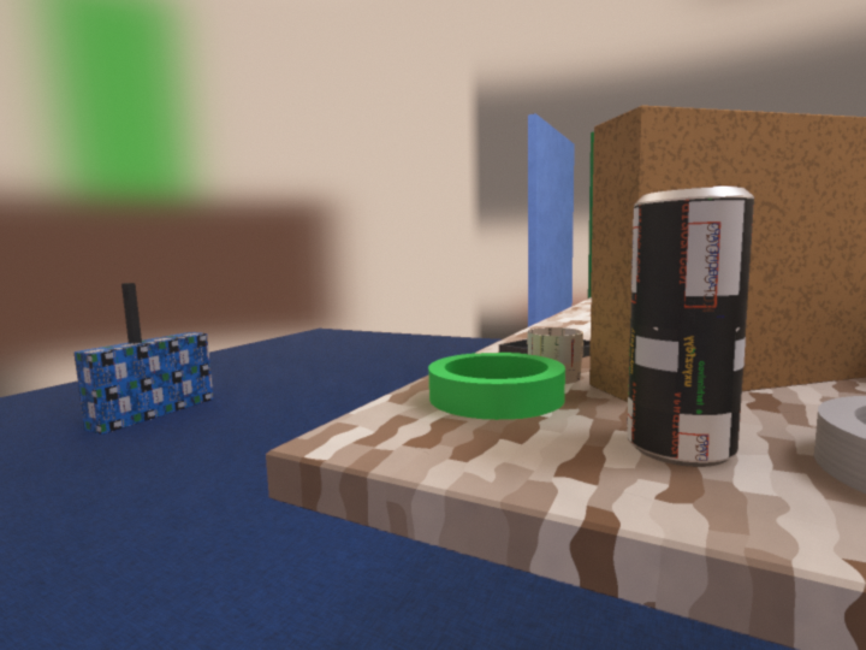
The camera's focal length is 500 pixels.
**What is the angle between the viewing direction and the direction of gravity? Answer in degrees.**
82 deg

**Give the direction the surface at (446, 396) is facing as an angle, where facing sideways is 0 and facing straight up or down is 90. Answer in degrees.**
0 deg

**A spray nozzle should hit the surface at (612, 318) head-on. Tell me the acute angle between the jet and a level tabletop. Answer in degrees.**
0 deg

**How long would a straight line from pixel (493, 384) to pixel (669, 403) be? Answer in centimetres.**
10.8 cm

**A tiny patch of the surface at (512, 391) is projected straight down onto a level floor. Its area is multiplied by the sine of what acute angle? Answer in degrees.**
0 deg

